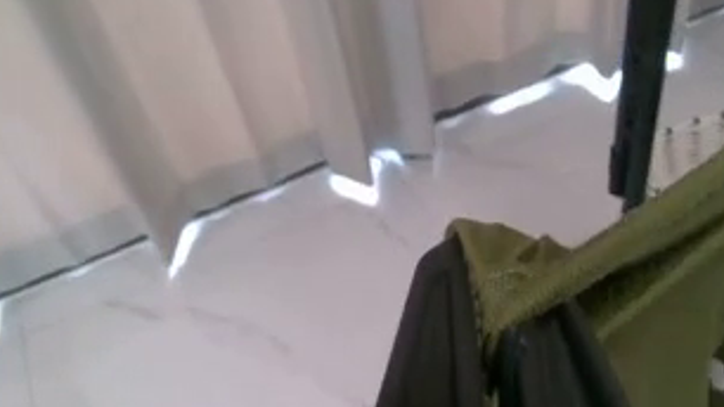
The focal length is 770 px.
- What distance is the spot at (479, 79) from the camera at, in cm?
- 169.3 centimetres
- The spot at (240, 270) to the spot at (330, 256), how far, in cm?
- 17.9 centimetres
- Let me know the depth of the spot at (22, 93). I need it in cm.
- 133.3 centimetres
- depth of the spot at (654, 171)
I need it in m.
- 0.963 metres
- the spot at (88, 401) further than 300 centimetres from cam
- No
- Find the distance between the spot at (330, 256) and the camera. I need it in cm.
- 150.9 centimetres
